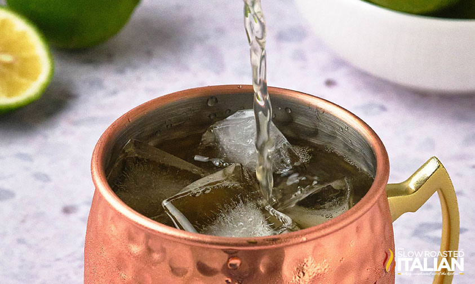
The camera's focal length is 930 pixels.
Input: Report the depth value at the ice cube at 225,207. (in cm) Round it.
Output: 25 cm
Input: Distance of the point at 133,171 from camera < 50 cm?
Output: yes
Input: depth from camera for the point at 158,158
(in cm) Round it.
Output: 27 cm
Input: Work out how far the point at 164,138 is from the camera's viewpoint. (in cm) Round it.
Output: 28 cm
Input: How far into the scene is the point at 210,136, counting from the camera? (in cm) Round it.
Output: 28 cm
